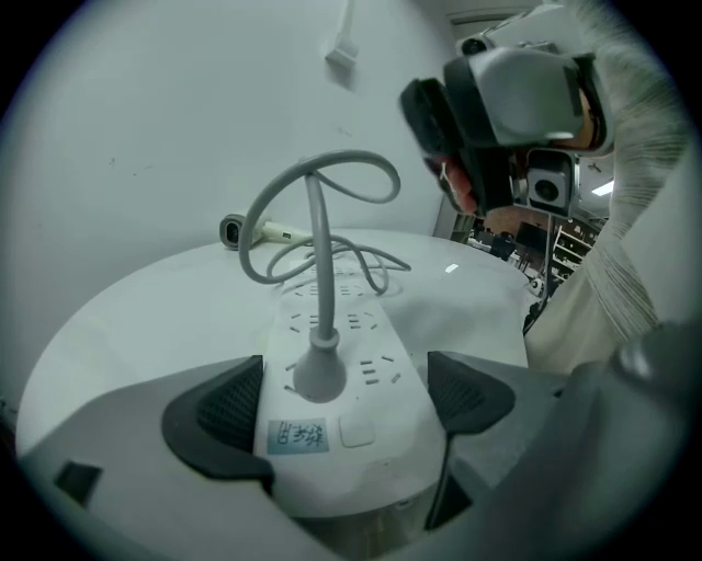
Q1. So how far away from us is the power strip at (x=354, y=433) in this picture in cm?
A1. 5.7

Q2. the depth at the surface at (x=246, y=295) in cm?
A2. 17.4

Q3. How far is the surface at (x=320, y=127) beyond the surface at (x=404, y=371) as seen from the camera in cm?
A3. 26.8

